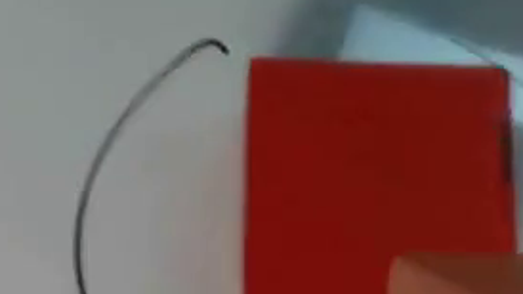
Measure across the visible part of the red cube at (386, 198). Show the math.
Physical size ≈ 4.9 cm
Edge pixels: (246, 196), (517, 201)
Apparent size = sqrt((517 - 246)^2 + (201 - 196)^2) = 271 px
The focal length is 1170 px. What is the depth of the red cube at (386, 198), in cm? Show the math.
Depth = focal length * physical size / apparent size = 1170 * 4.9 / 271 = 21.2 cm
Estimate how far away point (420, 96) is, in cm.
21.4
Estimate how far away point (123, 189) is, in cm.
27.0
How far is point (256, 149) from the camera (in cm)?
21.4
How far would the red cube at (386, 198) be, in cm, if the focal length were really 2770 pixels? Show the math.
Depth = focal length * physical size / apparent size = 2770 * 4.9 / 271 = 50.1 cm
